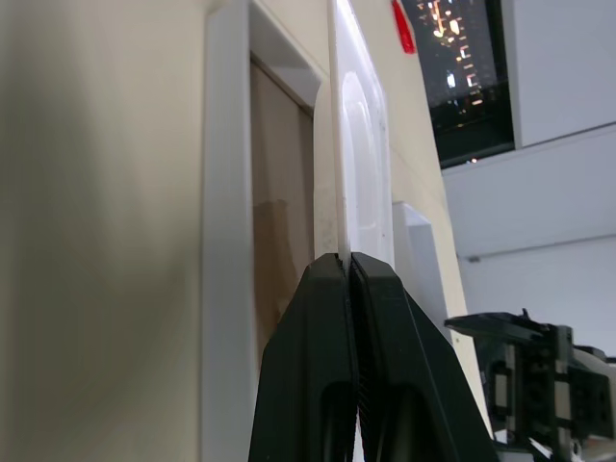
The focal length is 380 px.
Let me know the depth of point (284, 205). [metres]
0.192 metres.
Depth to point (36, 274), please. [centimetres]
8.7 centimetres.
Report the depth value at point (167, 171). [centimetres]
13.0 centimetres.
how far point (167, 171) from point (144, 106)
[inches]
0.9 inches.
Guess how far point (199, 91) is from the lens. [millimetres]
155 millimetres.
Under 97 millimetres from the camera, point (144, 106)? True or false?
False.
